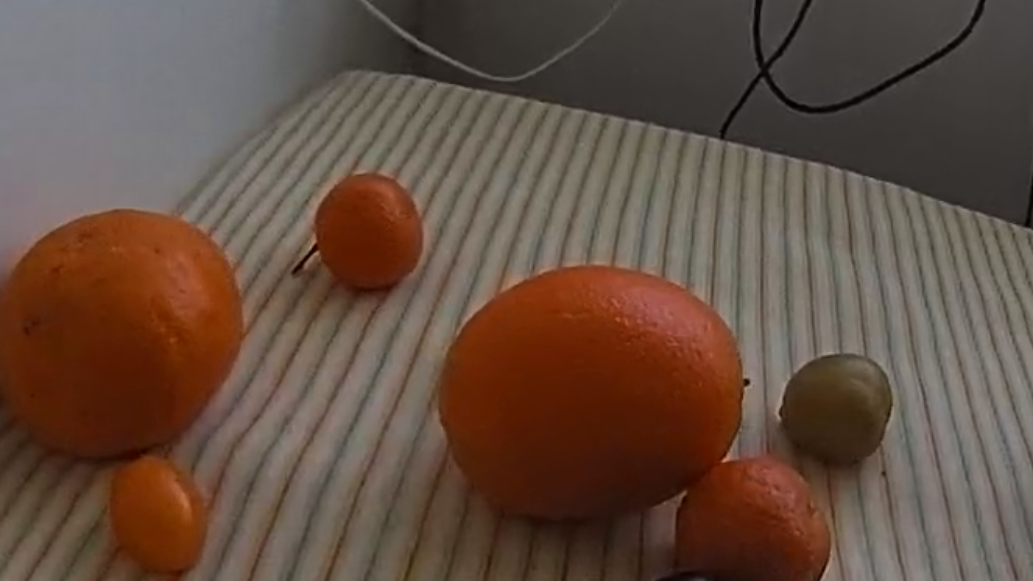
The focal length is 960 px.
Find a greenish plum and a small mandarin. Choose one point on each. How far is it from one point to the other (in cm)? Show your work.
Greenish plum: pixel (834, 407), depth ≈ 27.2 cm
Small mandarin: pixel (368, 231), depth ≈ 29.6 cm
Offset in the image plane ≈ 15.1 cm
Depth offset = 29.6 − 27.2 = 2.4 cm
Distance = √(offset in the image plane² + depth offset²) = √(15.1² + 2.4²) = 15.3 cm
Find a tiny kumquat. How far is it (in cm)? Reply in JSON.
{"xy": [161, 514], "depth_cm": 20.4}
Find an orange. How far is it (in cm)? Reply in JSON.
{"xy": [114, 330], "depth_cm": 21.4}
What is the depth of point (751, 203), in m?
0.39
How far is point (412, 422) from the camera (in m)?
0.27
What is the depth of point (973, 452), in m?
0.29
